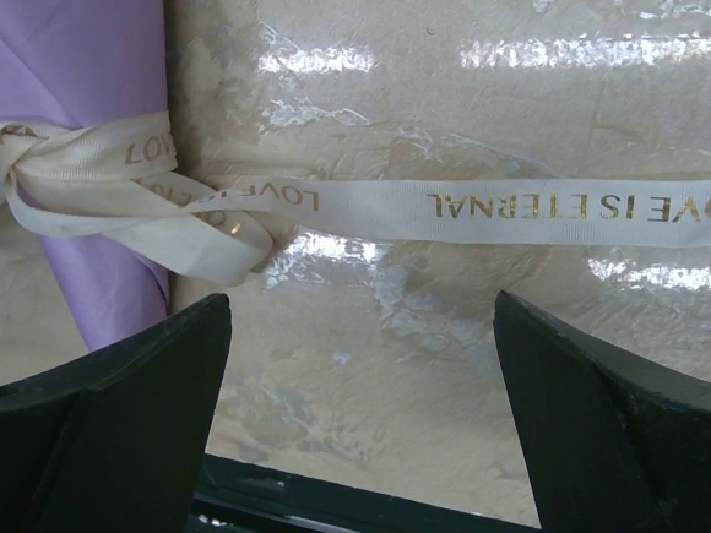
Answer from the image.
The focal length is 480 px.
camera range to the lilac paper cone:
162 mm
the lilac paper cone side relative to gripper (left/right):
left
